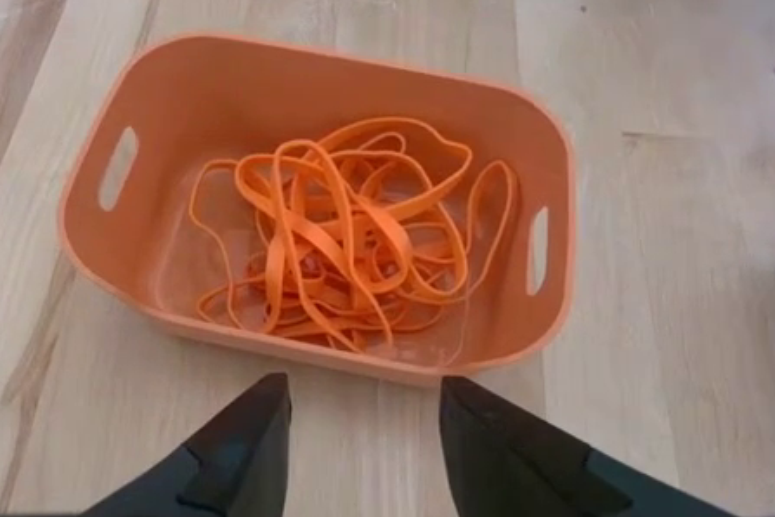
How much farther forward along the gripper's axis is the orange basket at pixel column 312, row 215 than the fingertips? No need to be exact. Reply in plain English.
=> Something like 5 inches.
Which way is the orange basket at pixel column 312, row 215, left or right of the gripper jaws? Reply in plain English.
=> Pretty sure it's left.
